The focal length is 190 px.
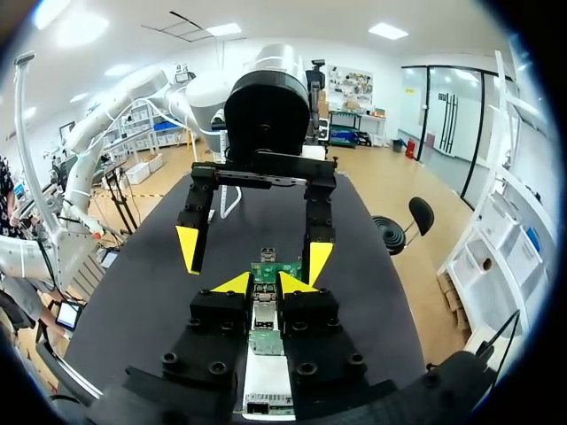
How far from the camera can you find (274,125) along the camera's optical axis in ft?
0.447

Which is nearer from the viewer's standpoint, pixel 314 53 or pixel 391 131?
pixel 314 53

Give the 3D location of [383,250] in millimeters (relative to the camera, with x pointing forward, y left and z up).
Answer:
(378, -265, -104)

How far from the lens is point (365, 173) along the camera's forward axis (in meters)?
2.463

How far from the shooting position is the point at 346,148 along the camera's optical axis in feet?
11.159

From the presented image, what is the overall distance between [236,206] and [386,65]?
180.86 inches

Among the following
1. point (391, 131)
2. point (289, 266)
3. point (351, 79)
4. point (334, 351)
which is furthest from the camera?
point (391, 131)

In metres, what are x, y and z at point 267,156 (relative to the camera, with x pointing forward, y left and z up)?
(0.165, 0.004, 0.045)

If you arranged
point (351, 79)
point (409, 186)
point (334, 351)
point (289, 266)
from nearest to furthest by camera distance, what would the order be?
1. point (334, 351)
2. point (289, 266)
3. point (409, 186)
4. point (351, 79)

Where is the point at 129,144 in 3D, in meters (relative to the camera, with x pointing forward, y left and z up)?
(3.807, 3.845, 1.678)

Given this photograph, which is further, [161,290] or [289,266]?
[161,290]

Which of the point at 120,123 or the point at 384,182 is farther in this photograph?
the point at 120,123

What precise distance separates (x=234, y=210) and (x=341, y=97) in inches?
153.30

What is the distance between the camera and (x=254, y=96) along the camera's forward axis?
11.6 cm

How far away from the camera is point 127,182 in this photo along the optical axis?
2.381 meters

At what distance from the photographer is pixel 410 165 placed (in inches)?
111.79

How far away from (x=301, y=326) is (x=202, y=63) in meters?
4.372

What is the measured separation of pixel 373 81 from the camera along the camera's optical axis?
2.940 m

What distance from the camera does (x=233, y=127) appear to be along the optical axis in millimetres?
142

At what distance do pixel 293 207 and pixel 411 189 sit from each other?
8.153 ft

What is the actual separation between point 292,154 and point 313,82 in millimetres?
2267

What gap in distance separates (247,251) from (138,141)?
522.2 centimetres

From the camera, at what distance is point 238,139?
0.505ft
